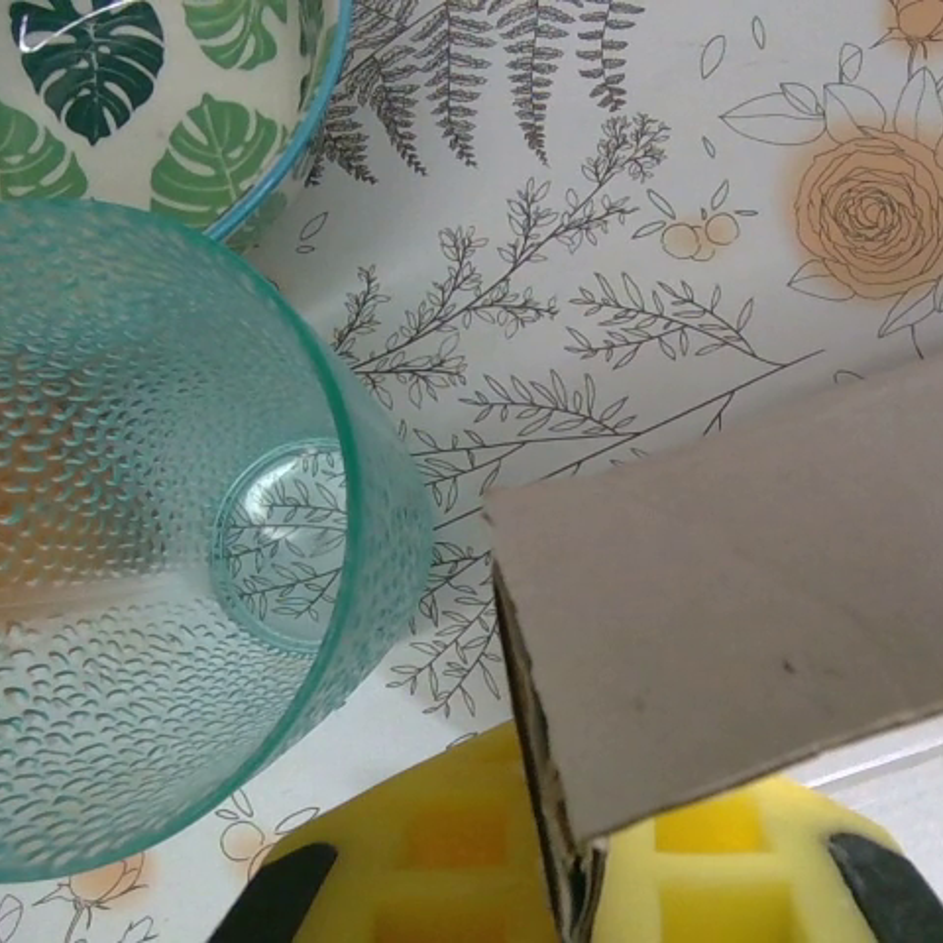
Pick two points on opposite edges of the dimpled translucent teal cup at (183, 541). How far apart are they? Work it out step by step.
Physical span ≈ 6.8 cm
Edges: (183, 228), (183, 828)
Span in the image = 828 − 228 = 600 px
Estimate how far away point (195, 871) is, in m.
0.175
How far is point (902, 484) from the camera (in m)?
0.163
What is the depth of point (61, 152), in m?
0.185
